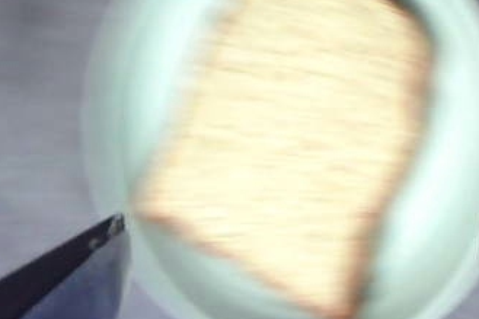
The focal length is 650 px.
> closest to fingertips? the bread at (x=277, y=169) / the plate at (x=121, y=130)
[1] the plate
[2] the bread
2
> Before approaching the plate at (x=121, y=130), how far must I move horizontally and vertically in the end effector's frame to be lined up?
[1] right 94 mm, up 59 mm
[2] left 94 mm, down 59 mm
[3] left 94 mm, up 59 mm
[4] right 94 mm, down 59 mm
2
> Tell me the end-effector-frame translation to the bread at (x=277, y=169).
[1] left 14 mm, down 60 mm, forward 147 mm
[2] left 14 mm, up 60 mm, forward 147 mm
1
